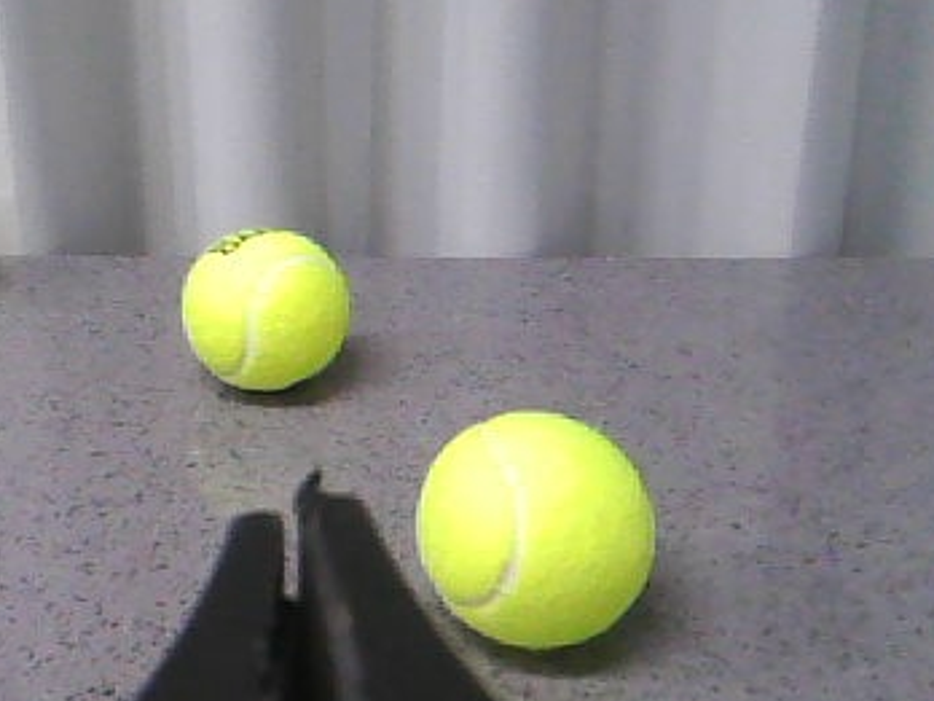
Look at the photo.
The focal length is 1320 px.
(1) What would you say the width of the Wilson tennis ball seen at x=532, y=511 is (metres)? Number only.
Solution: 0.066
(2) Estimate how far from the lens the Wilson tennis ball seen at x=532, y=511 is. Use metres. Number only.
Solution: 0.359
